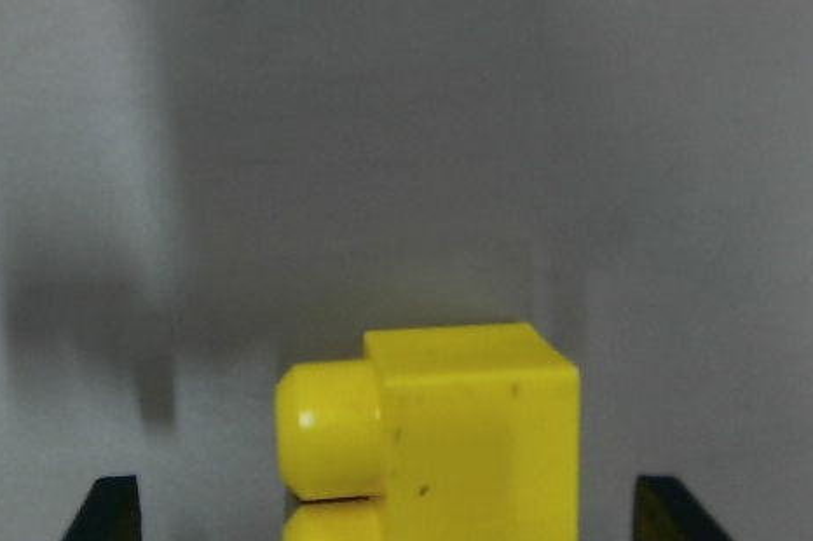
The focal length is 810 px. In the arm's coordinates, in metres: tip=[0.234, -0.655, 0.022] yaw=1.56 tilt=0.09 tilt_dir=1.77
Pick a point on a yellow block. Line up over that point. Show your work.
Yellow block: pixel (464, 473)
Going straight down, the gripper lands at: (391, 489)
Offset right in the picture ≈ 0.013 m
Offset up in the picture ≈ 0.006 m
Picture right, in the arm's axes = (cos(yaw), sin(yaw)) = (cos(1.56), sin(1.56)) = (0.011, 1.000)
Picture up, in the arm's axes = (-sin(yaw), cos(yaw)) = (-1.000, 0.011)
Move = offset right × picture right + offset up × picture up = 0.013 × (0.011, 1.000) + 0.006 × (-1.000, 0.011) = (-0.006, 0.013) m
Goal = tip + move = (0.234, -0.655) + (-0.006, 0.013) = (0.228, -0.642) m
Length of the move = √((-0.006)² + 0.013²) = 0.014 m
Lined up before moving (within 0.02 m)? 0.014 < 0.02, so yes
